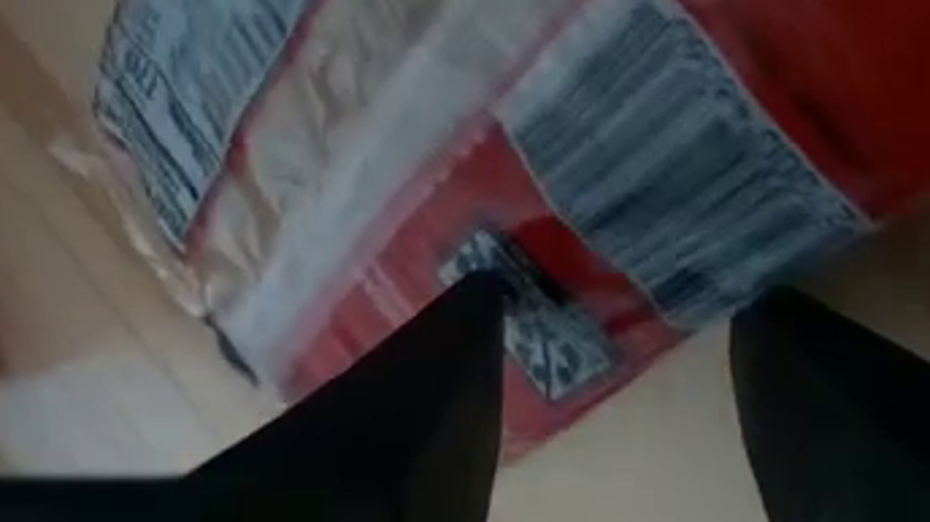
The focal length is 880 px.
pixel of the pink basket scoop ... Not visible
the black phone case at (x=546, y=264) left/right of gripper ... Black phone case not visible
